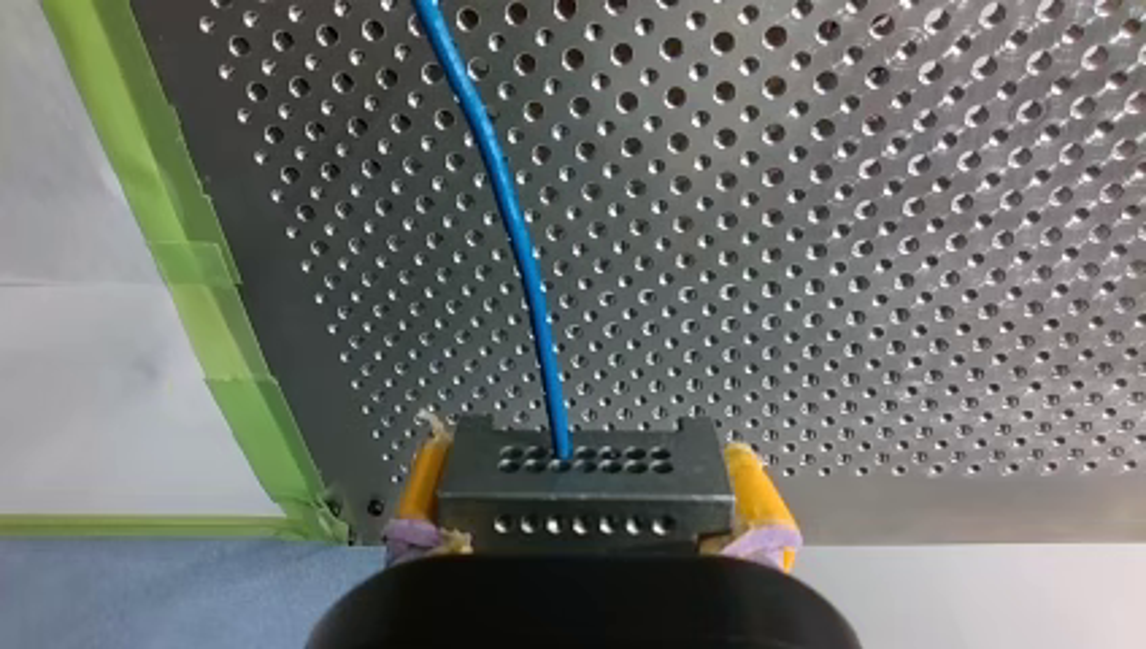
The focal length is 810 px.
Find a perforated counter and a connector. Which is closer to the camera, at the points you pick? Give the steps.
Perforated counter: at (877, 204), depth ≈ 36.1 cm
Connector: at (582, 501), depth ≈ 11.2 cm
Depths: 11.2 < 36.1
Answer: connector
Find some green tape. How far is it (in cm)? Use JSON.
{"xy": [163, 231], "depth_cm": 41.1}
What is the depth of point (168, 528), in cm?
58.9
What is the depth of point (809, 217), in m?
0.369
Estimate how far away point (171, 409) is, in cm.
49.9
